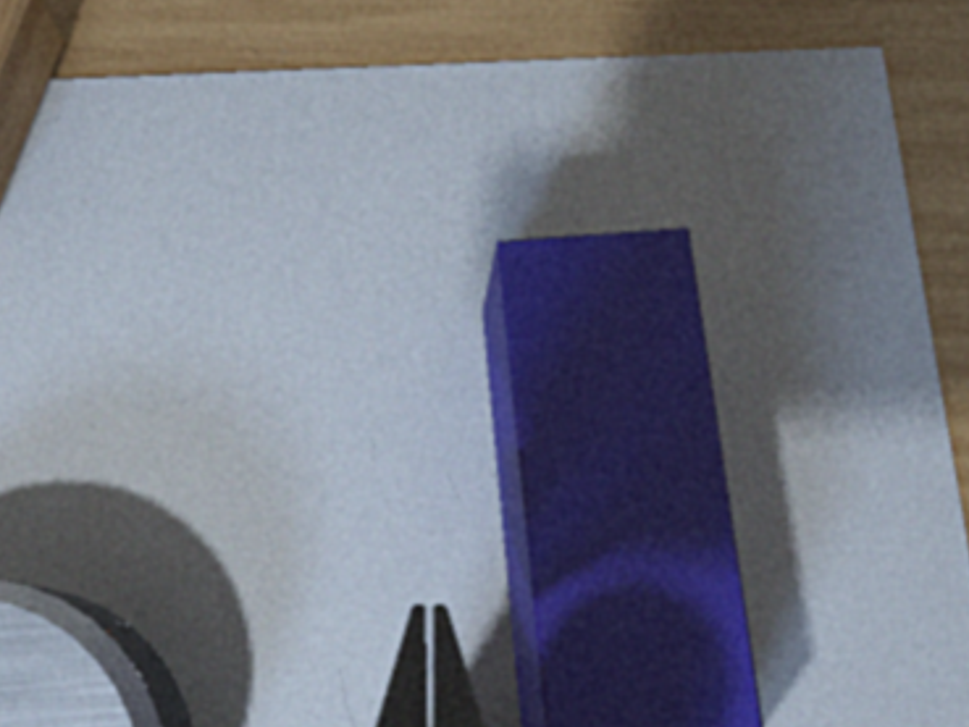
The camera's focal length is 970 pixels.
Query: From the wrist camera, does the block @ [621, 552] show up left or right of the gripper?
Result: right
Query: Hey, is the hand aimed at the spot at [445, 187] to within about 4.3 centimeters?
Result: No.
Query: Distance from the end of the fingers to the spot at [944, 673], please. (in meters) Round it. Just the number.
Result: 0.13
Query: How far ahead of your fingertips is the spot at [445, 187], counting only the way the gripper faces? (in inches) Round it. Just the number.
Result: 4
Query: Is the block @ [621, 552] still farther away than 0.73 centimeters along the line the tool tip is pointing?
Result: Yes.
